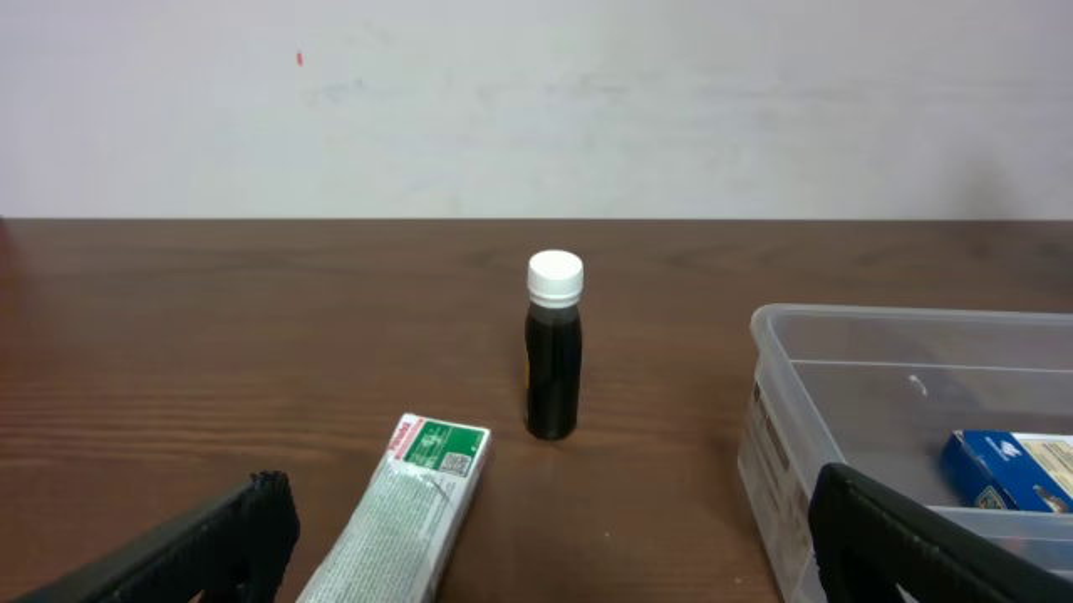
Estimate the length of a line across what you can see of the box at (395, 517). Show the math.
True size ~ 4.9 cm
Opposite edges: (362, 498), (450, 548)
Size in the image = sqrt((450 - 362)**2 + (548 - 498)**2) = 101 px
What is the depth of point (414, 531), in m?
0.246
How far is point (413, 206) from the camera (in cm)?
60.7
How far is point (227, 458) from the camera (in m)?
0.317
